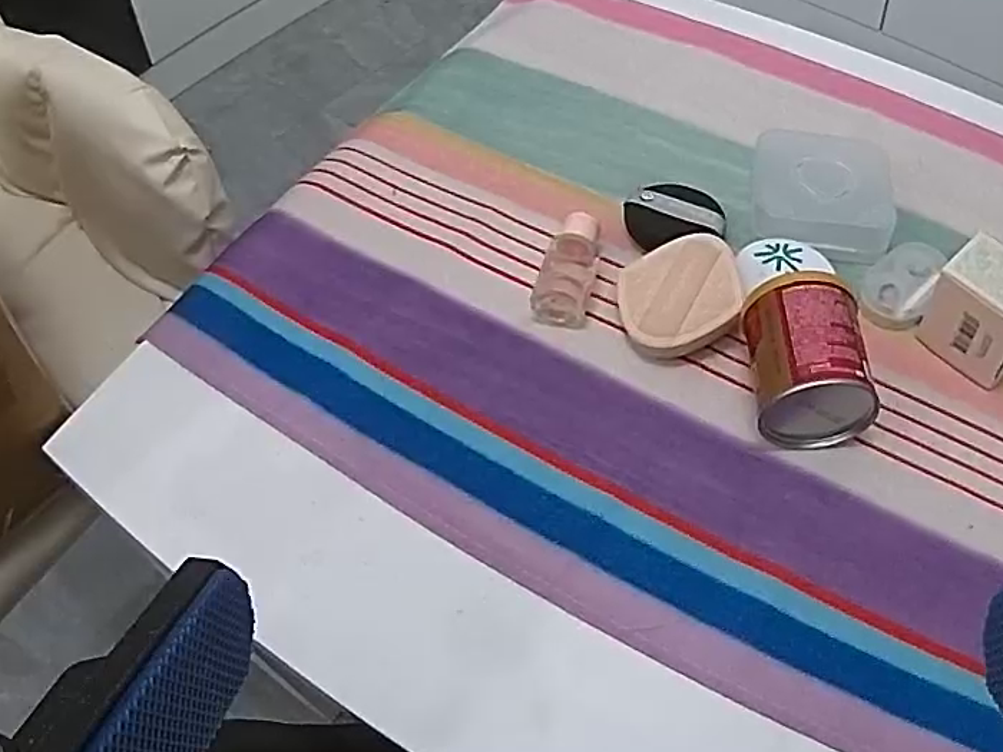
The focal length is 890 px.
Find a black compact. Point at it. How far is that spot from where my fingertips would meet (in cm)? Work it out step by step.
Where the fingertips would meet: pixel (617, 565), depth ~ 12.9 cm
Black compact: pixel (674, 214), depth ~ 47.5 cm
Forward = object depth - fingertip depth = 47.5 - 12.9 = 34.6 cm
Right of the fingertips ~ 3.4 cm
Down from the fingertips ~ -9.5 cm
Straight-line distance = sqrt(forward**2 + right**2 + down**2) = sqrt(34.6**2 + 3.4**2 + (-9.5)**2) = 36.0 cm
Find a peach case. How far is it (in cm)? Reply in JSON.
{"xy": [681, 295], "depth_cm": 43.1}
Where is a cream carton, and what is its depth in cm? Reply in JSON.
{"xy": [987, 307], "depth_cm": 39.4}
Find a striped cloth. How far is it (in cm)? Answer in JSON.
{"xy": [608, 420], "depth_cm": 41.1}
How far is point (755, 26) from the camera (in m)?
0.629
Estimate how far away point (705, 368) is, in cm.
43.1
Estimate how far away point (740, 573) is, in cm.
36.2
